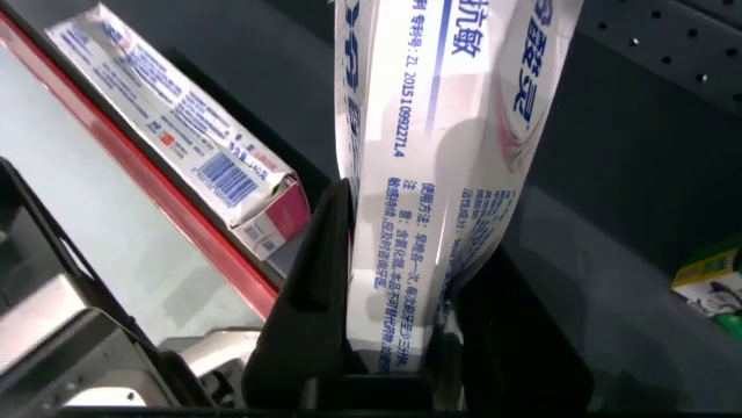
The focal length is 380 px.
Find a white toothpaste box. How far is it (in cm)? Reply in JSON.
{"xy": [246, 184], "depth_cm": 19.3}
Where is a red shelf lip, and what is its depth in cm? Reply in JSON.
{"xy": [248, 280], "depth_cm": 24.8}
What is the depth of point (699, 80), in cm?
25.3
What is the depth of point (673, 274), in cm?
22.0
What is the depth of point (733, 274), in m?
0.180
